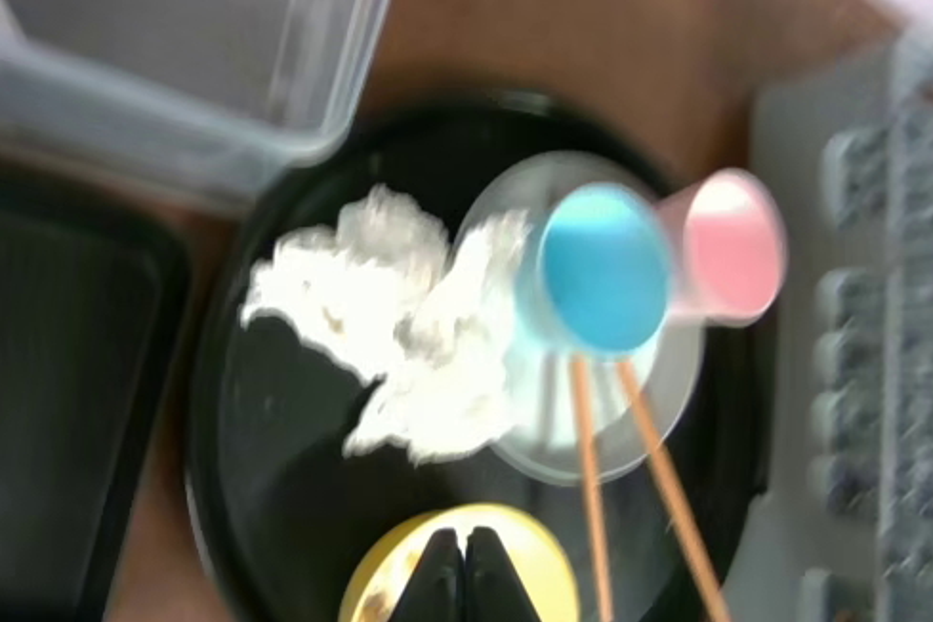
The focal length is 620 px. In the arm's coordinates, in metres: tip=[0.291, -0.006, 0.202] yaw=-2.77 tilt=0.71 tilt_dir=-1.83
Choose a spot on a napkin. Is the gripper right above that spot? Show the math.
Napkin: at (384, 331)
Going straight down, the gripper lands at: (255, 452)
Offset right in the image ≈ 0.054 m
Offset up in the image ≈ 0.057 m
Image right, in the arm's axes = (cos(yaw), sin(yaw)) = (cos(-2.77), sin(-2.77)) = (-0.932, -0.363)
Image up, in the arm's axes = (-sin(yaw), cos(yaw)) = (0.363, -0.932)
Move = offset right * image right + offset up * image up = 0.054 * (-0.932, -0.363) + 0.057 * (0.363, -0.932) = (-0.030, -0.073) m
Goal = tip + move = (0.291, -0.006) + (-0.030, -0.073) = (0.261, -0.079) m
Distance to move = sqrt((-0.030)^2 + (-0.073)^2) = 0.079 m
Lined up (within 0.02 m)? 0.079 >= 0.02, so no
